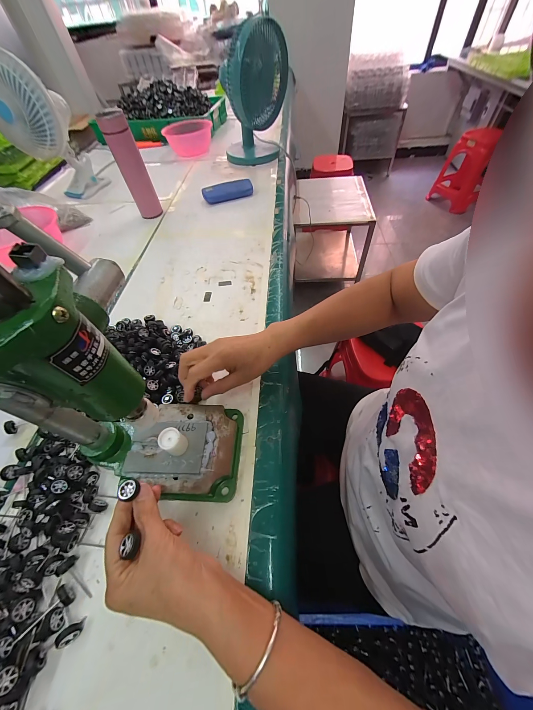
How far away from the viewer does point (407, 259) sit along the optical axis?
6.415 ft

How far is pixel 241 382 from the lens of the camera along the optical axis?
346mm

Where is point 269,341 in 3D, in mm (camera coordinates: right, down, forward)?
(5, -19, 348)

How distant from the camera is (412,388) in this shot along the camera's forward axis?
0.834 feet

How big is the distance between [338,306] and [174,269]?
1.314 ft

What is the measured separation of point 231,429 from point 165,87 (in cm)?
148.2

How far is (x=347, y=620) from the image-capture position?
550 millimetres

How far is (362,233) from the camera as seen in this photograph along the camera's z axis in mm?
1682

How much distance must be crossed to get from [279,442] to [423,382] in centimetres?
19.3

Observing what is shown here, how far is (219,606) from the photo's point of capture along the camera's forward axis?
20.1 cm

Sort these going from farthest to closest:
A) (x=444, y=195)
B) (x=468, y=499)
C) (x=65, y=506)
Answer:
(x=444, y=195) → (x=65, y=506) → (x=468, y=499)

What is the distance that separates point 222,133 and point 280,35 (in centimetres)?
47.1

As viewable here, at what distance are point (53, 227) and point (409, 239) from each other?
7.073 feet

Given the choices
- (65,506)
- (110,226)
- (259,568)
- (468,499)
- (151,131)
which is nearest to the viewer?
(468,499)

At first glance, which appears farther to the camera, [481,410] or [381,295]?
[381,295]

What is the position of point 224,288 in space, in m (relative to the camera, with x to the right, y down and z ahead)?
(-0.088, -0.139, 0.533)

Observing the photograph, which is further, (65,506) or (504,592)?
(65,506)

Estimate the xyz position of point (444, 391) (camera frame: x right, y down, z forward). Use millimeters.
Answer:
(153, 31, 217)

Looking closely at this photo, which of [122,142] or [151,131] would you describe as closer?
[122,142]

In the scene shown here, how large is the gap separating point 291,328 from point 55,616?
0.40 meters

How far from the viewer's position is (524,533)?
0.486 feet

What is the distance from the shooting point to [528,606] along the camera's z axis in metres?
0.14

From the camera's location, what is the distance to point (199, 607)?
0.20 meters
